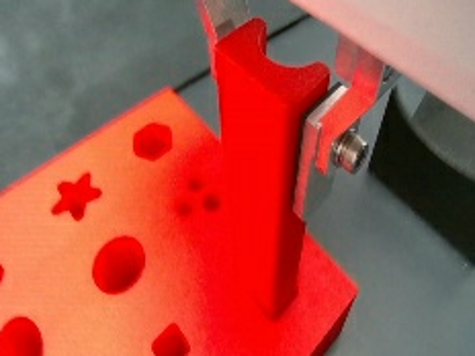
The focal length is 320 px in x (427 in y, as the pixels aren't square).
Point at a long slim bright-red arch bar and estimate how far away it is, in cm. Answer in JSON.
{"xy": [265, 103], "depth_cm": 11.4}
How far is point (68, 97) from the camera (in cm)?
33.3
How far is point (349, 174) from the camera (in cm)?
32.8
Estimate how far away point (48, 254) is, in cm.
22.5
